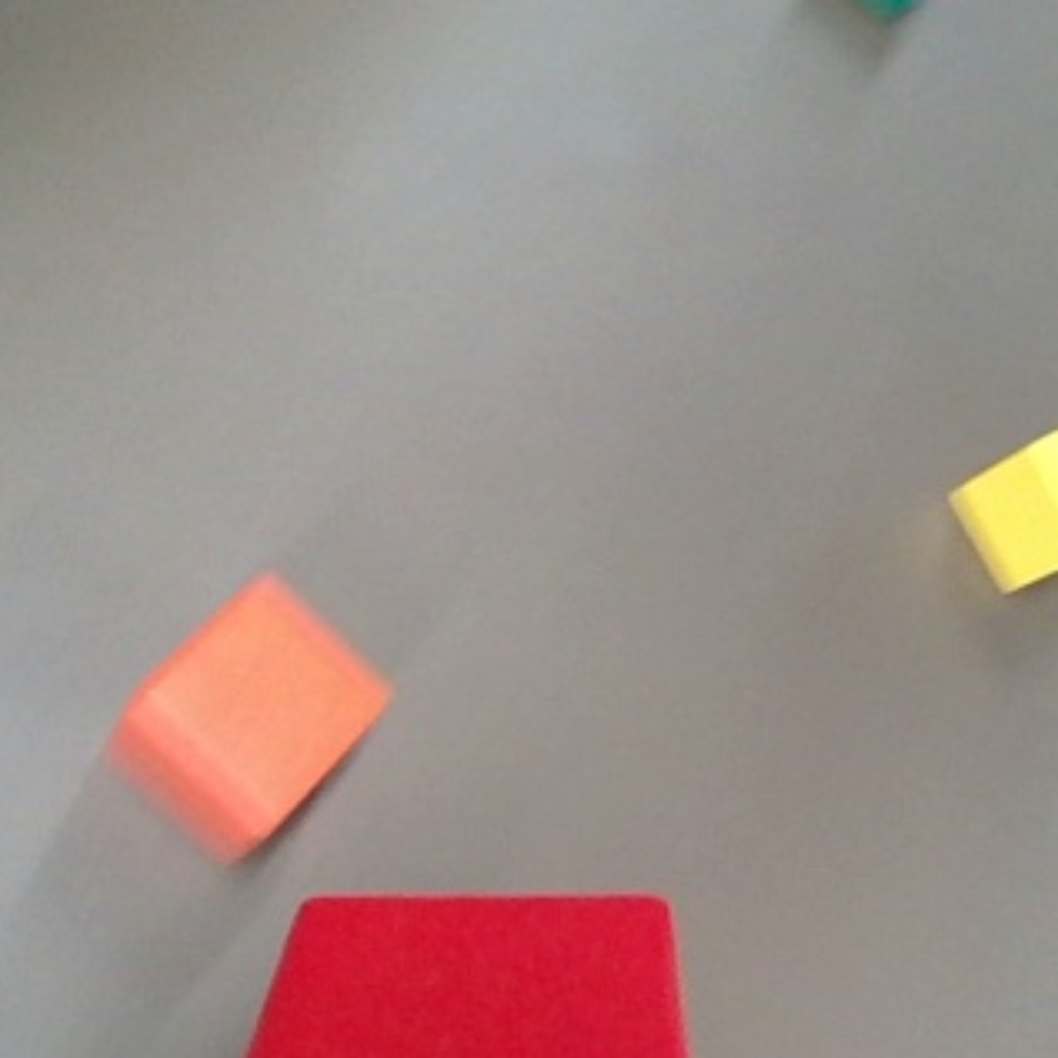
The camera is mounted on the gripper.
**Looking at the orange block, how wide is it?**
0.065 meters

